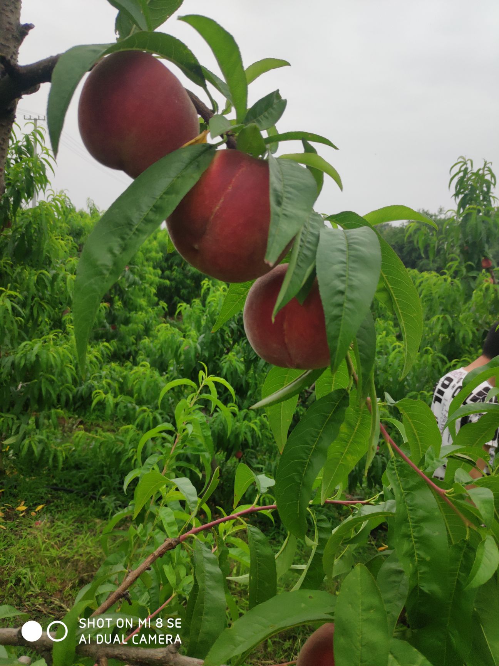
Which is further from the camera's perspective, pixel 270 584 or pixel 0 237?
pixel 0 237

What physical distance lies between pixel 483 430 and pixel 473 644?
195 mm

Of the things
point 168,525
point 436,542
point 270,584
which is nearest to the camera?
point 436,542

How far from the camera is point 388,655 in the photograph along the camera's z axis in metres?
0.32

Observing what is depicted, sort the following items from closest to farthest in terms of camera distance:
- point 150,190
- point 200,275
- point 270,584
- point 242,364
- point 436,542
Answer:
1. point 150,190
2. point 436,542
3. point 270,584
4. point 242,364
5. point 200,275

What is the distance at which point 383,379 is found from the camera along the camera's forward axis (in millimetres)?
2275

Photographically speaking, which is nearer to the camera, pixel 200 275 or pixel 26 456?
pixel 26 456

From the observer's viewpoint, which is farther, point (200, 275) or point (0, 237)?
point (200, 275)

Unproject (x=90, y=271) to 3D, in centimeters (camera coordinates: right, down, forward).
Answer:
(-8, -3, 24)

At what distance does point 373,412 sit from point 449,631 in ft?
0.61

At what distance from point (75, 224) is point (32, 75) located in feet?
17.5

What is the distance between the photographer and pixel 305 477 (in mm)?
374

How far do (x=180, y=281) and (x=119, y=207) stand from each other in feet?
16.6

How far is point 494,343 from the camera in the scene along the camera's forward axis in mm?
1388

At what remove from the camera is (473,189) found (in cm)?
253

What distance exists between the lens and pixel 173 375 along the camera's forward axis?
2414mm

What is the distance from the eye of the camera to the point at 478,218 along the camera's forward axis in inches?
96.9

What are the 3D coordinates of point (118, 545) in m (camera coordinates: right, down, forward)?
(-0.24, 0.38, 0.90)

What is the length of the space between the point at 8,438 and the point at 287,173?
2.59 meters

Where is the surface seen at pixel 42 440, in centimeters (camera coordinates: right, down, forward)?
(-103, 53, 247)

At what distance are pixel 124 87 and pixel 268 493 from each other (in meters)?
1.83

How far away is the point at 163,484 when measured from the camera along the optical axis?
0.65 metres

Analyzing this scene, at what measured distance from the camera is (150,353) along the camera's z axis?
277cm
